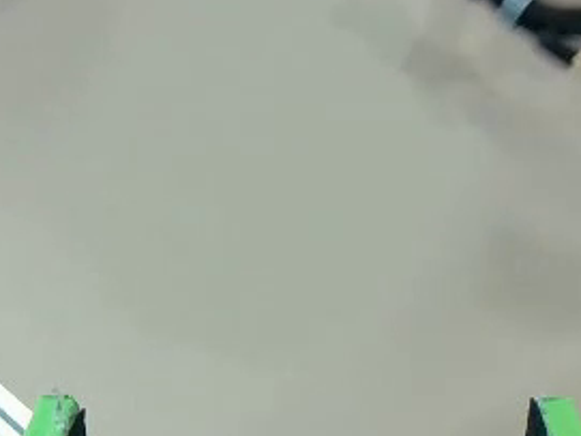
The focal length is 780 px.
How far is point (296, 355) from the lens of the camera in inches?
16.70

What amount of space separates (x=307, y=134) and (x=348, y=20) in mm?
70

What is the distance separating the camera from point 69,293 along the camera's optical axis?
17.04 inches

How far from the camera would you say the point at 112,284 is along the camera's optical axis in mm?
432

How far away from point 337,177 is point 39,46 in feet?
0.637

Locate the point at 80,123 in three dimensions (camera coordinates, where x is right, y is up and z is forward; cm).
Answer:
(-12.2, 5.5, 43.9)

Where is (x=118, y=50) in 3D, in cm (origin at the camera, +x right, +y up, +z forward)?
(-10.0, 9.8, 44.1)

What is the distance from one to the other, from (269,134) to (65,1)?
15.0 centimetres

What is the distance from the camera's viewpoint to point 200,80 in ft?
1.432

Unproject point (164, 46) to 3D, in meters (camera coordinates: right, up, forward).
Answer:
(-0.073, 0.099, 0.439)

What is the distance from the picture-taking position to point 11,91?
0.443m

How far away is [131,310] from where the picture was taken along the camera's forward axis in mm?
430

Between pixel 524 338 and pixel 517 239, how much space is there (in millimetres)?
55

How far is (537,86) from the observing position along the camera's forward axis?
1.398 ft

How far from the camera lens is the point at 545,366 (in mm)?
416

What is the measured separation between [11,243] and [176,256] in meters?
0.100

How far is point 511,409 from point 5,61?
359mm

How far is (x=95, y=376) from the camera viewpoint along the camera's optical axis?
429mm
